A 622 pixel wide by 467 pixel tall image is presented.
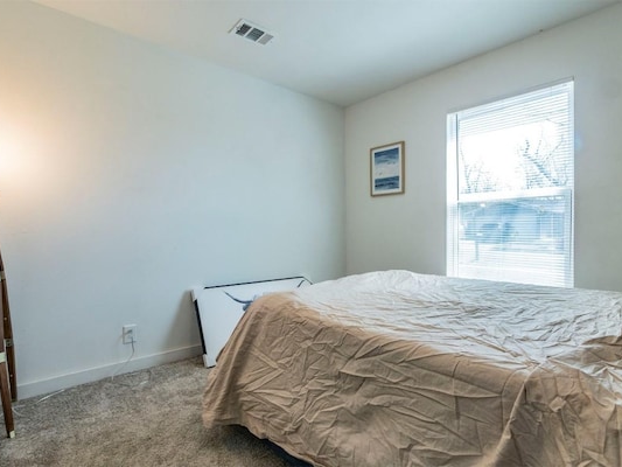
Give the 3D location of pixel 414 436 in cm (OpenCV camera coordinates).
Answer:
(31, 60, 98)

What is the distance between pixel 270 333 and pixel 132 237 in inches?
59.0

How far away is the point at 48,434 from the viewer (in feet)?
5.56

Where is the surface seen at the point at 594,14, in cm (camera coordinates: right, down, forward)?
(188, -145, 216)

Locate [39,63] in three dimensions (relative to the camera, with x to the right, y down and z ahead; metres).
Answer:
(-1.71, -1.07, 2.13)

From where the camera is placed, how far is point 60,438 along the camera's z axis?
5.46 ft

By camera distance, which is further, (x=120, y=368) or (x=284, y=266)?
(x=284, y=266)

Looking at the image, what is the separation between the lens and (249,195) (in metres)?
3.09

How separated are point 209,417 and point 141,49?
2.53m

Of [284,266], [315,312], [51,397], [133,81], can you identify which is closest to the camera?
[315,312]

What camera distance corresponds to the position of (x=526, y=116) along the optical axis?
253 cm

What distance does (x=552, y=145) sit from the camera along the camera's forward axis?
2402 millimetres

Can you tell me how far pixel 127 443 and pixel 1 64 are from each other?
2.27 meters

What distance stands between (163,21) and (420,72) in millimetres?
2140

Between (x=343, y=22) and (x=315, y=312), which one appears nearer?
(x=315, y=312)

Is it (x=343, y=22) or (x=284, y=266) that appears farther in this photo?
(x=284, y=266)

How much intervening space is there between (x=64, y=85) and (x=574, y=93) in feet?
11.3

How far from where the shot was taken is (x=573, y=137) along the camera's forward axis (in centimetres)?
228

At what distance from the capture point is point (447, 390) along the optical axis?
943 mm

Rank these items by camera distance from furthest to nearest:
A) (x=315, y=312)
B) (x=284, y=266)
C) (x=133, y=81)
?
(x=284, y=266) → (x=133, y=81) → (x=315, y=312)

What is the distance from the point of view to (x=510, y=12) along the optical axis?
216 cm

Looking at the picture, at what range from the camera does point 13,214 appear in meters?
2.06

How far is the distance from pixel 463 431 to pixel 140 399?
190 centimetres
